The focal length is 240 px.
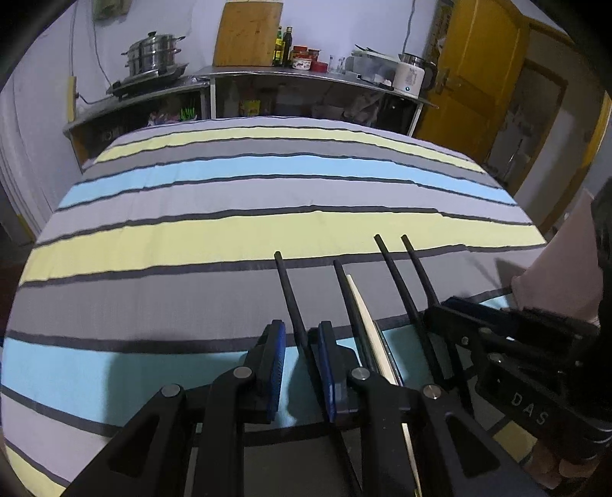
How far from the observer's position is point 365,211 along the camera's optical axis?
19.7 cm

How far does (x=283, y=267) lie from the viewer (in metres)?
0.150

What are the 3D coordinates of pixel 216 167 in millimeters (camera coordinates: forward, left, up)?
(214, 89, 102)

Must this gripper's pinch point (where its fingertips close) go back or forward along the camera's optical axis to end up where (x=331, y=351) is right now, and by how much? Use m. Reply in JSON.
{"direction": "back", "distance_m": 0.039}

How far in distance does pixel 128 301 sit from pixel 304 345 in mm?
113

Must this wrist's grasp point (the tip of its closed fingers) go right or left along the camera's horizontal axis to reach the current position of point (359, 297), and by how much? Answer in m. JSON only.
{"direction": "right", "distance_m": 0.035}

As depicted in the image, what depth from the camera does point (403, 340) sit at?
5.11 inches

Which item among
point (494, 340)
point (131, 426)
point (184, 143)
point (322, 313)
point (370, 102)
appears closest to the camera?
point (131, 426)

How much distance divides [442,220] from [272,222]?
0.174m

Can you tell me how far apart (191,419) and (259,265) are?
0.338 ft

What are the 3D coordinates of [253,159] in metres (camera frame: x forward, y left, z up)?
(0.229, 0.053, 0.114)

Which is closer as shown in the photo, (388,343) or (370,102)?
(388,343)

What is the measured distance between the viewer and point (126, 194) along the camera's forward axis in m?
0.175

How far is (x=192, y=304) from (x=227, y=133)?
10.01 inches

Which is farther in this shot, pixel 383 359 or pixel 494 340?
pixel 383 359

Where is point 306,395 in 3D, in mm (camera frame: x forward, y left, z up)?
(106, -2, -64)

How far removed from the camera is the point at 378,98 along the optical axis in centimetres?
108.7

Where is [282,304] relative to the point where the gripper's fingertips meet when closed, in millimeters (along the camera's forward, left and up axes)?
(4, 12, 13)

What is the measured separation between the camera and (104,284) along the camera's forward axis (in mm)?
120

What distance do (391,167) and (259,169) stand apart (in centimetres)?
16.5

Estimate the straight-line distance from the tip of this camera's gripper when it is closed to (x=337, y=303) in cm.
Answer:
2.7

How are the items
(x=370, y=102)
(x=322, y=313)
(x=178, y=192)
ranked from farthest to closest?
(x=370, y=102) > (x=178, y=192) > (x=322, y=313)

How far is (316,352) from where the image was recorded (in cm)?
12.0

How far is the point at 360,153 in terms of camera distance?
10.78 inches

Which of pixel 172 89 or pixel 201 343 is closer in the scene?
pixel 201 343

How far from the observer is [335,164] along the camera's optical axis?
0.243 m

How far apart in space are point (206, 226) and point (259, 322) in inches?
3.37
